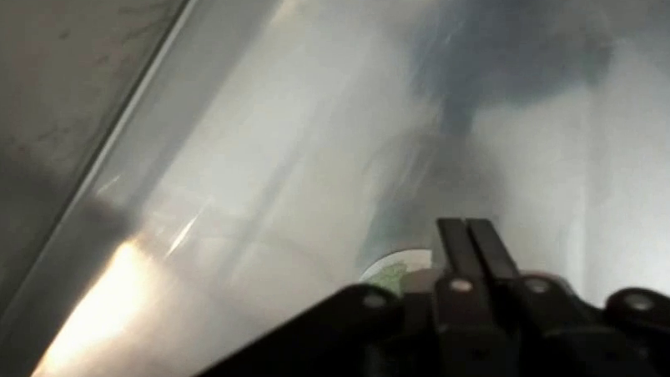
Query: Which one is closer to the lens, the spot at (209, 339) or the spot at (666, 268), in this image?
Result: The spot at (666, 268).
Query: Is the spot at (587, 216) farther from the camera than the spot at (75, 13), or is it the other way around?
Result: The spot at (587, 216).
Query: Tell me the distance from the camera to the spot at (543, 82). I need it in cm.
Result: Approx. 21.1 centimeters.
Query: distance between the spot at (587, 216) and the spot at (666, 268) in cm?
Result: Approx. 3.8 centimeters.
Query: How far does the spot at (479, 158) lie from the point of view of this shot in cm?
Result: Approx. 22.7 centimeters.
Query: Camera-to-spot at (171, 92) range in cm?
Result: Approx. 23.6 centimeters.
